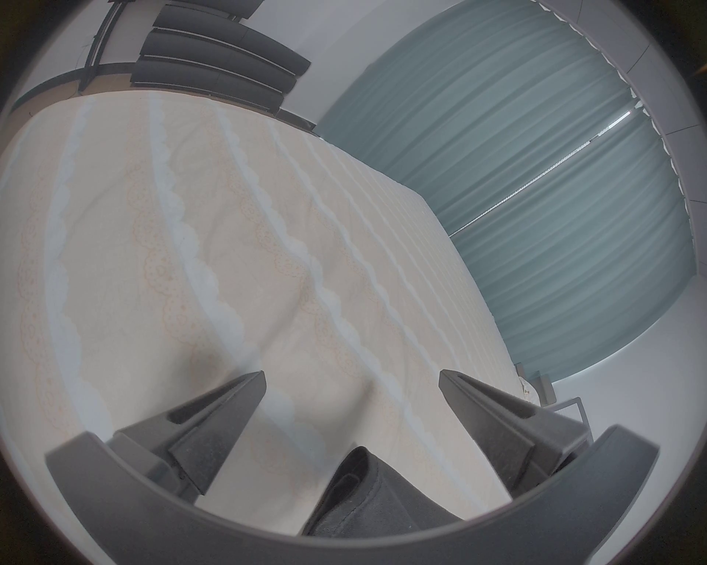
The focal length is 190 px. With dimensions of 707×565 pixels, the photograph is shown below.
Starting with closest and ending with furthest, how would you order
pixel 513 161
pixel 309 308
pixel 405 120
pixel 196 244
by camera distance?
pixel 196 244 → pixel 309 308 → pixel 513 161 → pixel 405 120

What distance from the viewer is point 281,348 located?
10.5 cm

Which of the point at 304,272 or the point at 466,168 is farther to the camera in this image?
the point at 466,168

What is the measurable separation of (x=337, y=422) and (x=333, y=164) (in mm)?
366

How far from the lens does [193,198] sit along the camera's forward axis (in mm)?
102

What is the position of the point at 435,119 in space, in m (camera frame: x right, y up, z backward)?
(0.600, 1.201, -1.066)

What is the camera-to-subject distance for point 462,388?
69mm

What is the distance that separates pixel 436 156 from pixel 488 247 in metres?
0.75

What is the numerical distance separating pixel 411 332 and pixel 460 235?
1310mm

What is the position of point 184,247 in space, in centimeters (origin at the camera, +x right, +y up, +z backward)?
(-9.8, 2.0, -8.7)

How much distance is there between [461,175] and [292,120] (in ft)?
5.30

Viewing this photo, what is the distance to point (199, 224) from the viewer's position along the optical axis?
100 millimetres

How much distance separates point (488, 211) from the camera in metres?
1.11

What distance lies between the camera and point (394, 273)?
25.7 centimetres

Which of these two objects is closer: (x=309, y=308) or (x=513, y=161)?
(x=309, y=308)

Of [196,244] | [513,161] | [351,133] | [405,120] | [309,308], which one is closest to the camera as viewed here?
[196,244]

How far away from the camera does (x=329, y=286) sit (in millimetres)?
159

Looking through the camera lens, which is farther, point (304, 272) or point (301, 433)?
point (304, 272)

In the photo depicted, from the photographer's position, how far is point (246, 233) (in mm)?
125

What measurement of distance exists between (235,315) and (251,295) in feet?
0.06

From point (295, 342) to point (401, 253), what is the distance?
25.0 centimetres

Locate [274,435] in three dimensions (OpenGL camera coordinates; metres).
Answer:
(-0.039, -0.076, -0.076)

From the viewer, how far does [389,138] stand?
1282 mm
